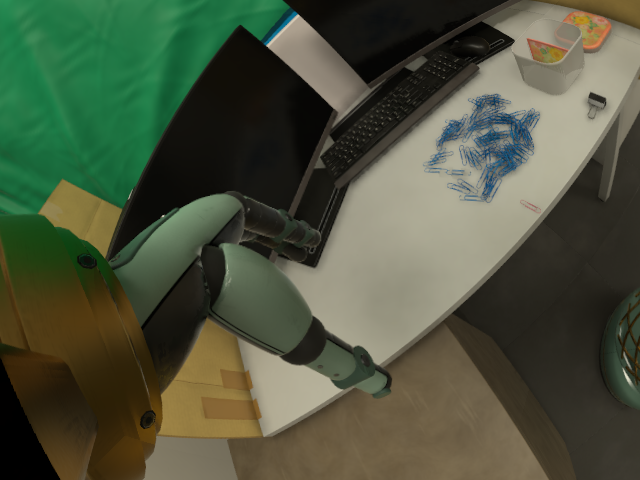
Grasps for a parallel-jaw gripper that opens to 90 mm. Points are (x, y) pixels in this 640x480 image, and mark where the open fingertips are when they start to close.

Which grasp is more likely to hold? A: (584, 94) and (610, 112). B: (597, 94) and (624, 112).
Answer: A

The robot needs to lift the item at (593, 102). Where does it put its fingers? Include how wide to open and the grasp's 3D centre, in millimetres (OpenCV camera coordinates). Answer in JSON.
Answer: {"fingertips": [[583, 96], [608, 113]], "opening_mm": 59, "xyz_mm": [462, -227, 286]}

